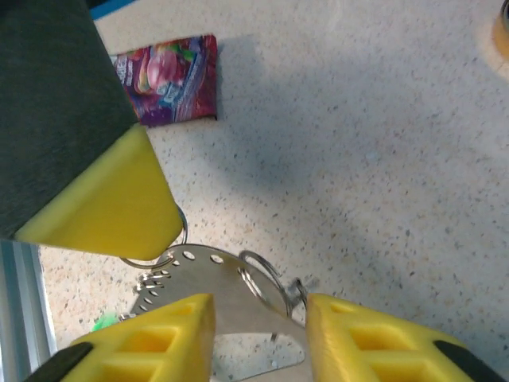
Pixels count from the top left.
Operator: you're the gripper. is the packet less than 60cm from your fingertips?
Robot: Yes
